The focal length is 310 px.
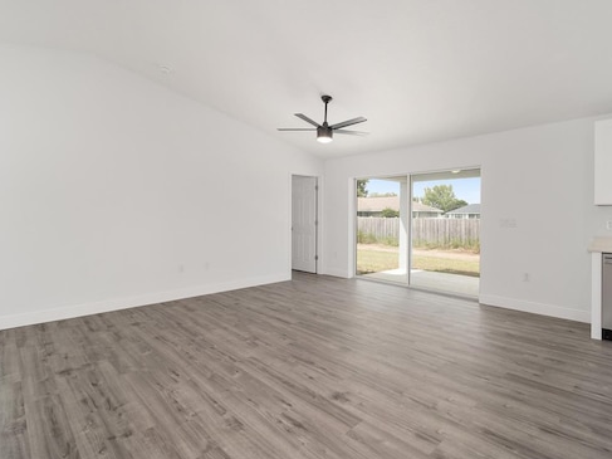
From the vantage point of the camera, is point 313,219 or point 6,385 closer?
point 6,385

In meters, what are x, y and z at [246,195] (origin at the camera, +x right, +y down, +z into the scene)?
(-1.15, -0.67, 5.98)

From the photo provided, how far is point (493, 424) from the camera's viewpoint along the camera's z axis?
6.77ft

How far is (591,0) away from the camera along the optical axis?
2215mm

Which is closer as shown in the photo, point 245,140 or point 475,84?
point 475,84

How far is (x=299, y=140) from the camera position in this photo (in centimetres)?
625

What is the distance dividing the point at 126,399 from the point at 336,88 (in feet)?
12.9

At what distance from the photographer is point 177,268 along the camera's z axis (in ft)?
17.0

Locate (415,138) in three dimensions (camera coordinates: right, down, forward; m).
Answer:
(1.90, -1.58, 5.32)

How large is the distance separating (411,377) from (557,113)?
381 cm

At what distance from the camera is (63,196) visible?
4.17 m

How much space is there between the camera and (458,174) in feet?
17.5

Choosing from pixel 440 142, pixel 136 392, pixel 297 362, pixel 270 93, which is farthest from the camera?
pixel 440 142

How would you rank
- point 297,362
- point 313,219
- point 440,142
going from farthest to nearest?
1. point 313,219
2. point 440,142
3. point 297,362

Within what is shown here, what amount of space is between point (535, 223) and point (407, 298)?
6.97 feet

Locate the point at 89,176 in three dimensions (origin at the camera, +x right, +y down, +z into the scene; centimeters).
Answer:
(-305, -75, 435)

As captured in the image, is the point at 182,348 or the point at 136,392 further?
the point at 182,348

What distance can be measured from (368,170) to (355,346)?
408 centimetres

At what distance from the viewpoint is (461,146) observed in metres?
5.06

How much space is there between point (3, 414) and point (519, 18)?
4.90 meters

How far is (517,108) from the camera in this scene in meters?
3.90

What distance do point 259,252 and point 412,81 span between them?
13.3 ft

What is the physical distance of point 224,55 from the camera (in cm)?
380
